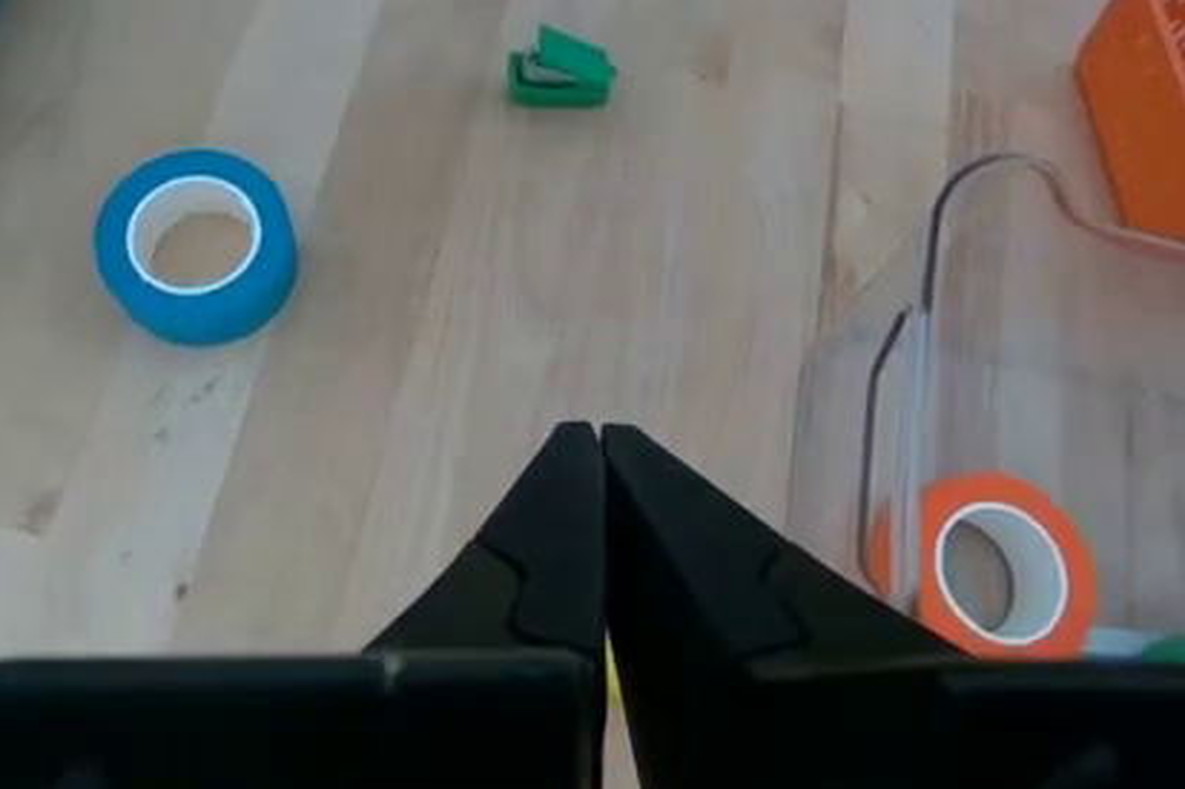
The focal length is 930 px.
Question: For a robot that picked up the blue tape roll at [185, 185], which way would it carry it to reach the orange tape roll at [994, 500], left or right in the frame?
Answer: right

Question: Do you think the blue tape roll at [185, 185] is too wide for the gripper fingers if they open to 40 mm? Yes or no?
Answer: yes

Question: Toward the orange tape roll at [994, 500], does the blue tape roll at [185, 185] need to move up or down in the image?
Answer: down

